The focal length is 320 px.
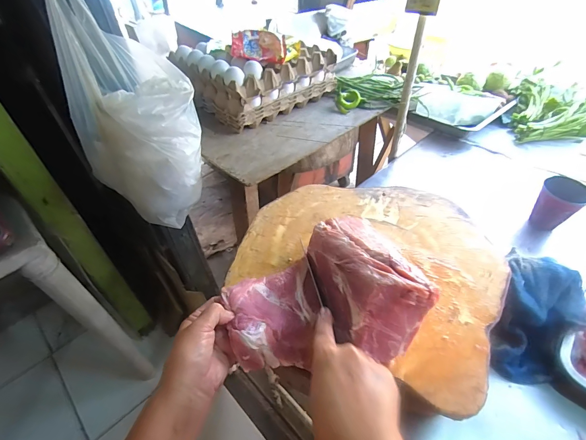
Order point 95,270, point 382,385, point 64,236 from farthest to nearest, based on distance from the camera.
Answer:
point 95,270 → point 64,236 → point 382,385

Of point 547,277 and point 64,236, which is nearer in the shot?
point 547,277

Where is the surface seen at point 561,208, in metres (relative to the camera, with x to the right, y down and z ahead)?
(0.518, -0.023, 0.616)

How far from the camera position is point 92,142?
61.1 cm

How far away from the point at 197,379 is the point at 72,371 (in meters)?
1.111

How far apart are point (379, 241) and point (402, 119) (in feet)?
1.598

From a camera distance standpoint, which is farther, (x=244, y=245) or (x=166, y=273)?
(x=166, y=273)

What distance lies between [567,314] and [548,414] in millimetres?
146

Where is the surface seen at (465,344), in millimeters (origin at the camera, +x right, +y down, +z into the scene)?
(221, 159, 409)

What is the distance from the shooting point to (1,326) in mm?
1217

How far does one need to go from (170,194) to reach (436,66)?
3.864 ft

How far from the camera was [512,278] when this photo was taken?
49.1cm

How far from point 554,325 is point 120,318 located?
49.90 inches

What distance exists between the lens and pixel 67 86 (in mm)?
563

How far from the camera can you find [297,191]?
0.630 metres

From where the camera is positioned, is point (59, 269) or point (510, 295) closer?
point (510, 295)

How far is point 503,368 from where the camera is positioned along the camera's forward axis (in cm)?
46.6

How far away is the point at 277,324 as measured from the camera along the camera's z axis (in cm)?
38.7

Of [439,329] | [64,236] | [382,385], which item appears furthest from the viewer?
[64,236]

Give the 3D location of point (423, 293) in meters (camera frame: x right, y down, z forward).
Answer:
(0.142, 0.079, 0.346)

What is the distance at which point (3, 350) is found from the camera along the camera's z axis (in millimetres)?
1256

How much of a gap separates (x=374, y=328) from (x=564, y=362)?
1.060ft

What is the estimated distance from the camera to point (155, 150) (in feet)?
1.764
